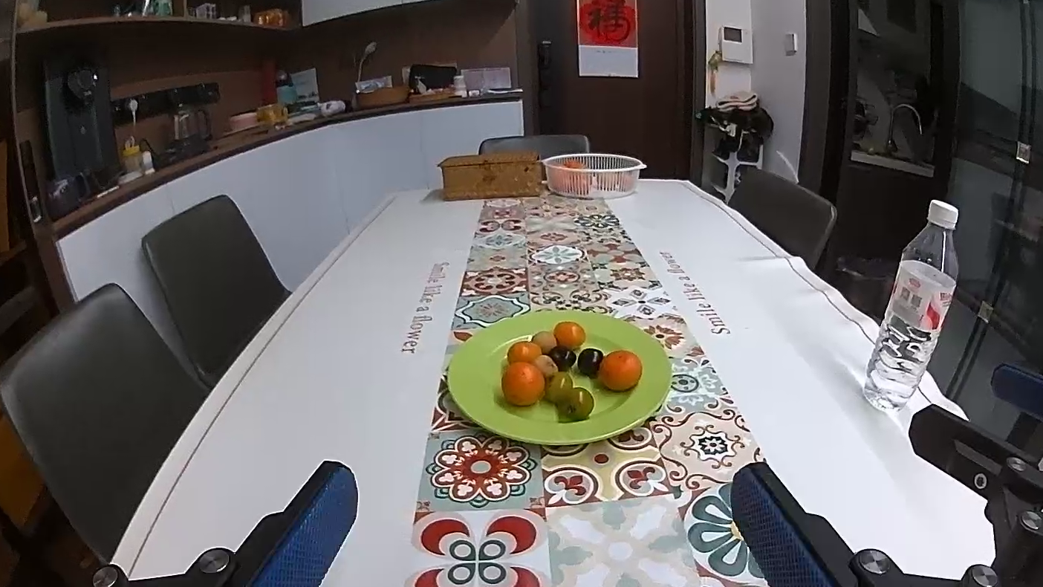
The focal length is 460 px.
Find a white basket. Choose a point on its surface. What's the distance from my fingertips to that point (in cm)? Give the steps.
Where the fingertips would meet: pixel (543, 454), depth: about 13.1 cm
White basket: pixel (593, 174), depth: about 104.1 cm
Forward = object depth - fingertip depth = 104.1 - 13.1 = 91.0 cm
Right of the fingertips: about 12.0 cm
Down from the fingertips: about -41.9 cm
Straight-line distance = sqrt(forward^2 + right^2 + down^2) = sqrt(91.0^2 + 12.0^2 + (-41.9)^2) = 100.9 cm
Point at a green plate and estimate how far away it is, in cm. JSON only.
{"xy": [622, 409], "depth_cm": 40.2}
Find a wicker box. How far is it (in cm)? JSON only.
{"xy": [492, 174], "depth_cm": 109.3}
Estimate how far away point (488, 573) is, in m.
0.278
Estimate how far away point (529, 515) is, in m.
0.322
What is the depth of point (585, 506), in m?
0.327
